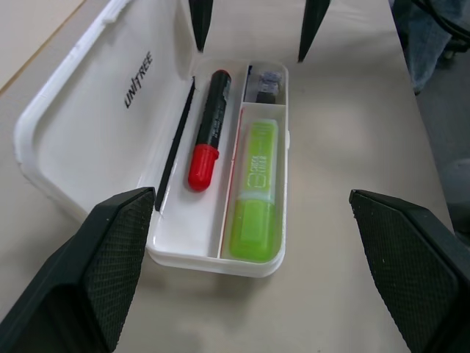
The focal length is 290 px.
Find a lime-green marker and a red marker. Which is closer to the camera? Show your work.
Lime-green marker: at (252, 235), depth ≈ 16.5 cm
Red marker: at (204, 154), depth ≈ 20.2 cm
Comparison: 16.5 < 20.2
Closer to the camera: lime-green marker
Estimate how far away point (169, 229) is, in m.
0.19
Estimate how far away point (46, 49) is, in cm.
32.0
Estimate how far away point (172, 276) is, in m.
0.17
